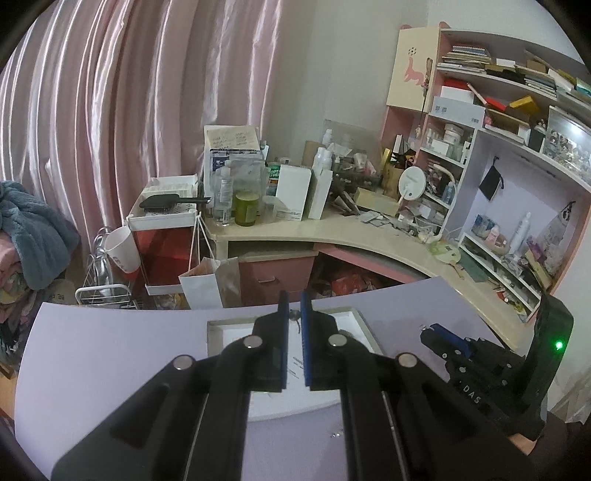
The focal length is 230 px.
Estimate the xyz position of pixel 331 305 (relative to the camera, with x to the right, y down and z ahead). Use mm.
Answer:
(82, 140, 483)

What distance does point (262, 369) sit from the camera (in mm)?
70

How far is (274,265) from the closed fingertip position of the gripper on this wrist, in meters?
0.689

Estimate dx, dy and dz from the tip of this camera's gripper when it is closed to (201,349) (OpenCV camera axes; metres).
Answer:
(-0.158, 0.149, 0.204)

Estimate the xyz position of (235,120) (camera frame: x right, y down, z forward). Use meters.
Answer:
(-0.250, -0.517, 0.845)

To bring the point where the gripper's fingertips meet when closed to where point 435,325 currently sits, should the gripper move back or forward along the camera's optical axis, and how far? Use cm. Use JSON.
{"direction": "forward", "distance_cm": 7.1}

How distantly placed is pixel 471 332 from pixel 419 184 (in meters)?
0.699

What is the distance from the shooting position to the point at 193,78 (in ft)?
2.182

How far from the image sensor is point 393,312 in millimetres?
491

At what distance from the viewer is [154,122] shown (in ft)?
2.143

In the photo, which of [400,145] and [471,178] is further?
[400,145]

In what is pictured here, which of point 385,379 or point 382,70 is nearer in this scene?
point 385,379

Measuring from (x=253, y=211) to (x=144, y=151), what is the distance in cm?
55.1

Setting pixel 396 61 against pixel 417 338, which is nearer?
pixel 417 338

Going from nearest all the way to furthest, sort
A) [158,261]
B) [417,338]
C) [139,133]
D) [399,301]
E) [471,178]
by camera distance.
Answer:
[417,338], [399,301], [158,261], [139,133], [471,178]

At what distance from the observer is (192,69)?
0.639 metres

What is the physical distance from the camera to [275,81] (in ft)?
2.374

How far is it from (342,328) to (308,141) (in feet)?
2.910

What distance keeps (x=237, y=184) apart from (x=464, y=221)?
3.456ft

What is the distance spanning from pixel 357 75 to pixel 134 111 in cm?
104.2

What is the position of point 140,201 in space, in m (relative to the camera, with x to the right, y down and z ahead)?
(-0.494, -0.130, 0.601)

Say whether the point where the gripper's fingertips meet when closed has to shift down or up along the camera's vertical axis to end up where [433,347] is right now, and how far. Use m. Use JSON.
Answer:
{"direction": "down", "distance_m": 0.075}

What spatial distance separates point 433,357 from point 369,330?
0.173 metres

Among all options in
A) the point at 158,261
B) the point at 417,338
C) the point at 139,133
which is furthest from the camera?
the point at 139,133

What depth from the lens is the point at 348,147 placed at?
1046mm

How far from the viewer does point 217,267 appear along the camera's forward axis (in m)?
0.652

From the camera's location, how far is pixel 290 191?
2.534ft
